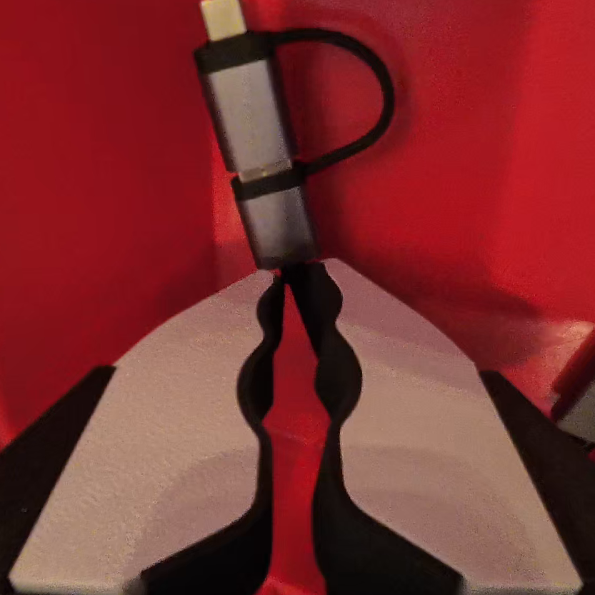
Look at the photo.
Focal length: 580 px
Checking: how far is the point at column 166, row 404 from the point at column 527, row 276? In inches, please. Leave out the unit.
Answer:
3.6
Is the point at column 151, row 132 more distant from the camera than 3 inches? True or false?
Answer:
True
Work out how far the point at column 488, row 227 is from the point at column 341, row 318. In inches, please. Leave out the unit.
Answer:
1.9
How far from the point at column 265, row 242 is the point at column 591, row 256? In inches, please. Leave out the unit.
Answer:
2.9
